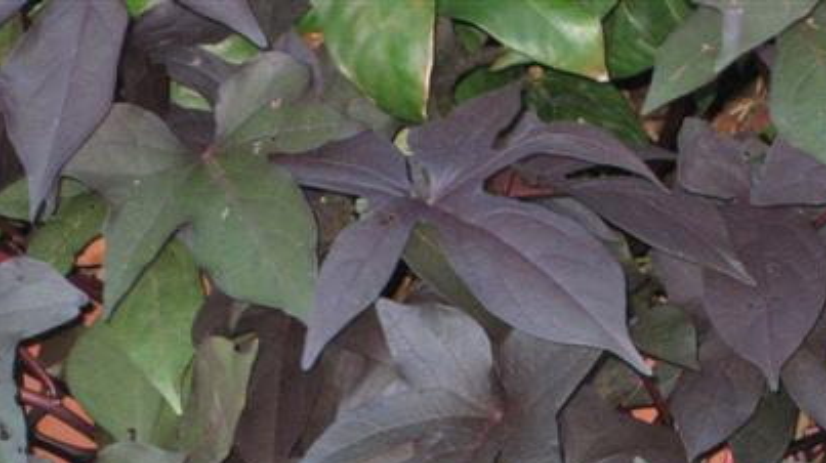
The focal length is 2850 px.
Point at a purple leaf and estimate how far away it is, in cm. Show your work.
Position in the image: (538, 271)
Endpoints: (441, 205), (646, 367)
Apparent size = sqrt((646 - 441)^2 + (367 - 205)^2) = 261 px
True size ≈ 5.5 cm
Depth = focal length * true size / apparent size = 2850 * 5.5 / 261 = 60.1 cm
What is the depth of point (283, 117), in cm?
62.4
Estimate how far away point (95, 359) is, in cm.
65.0
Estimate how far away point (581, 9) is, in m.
0.624
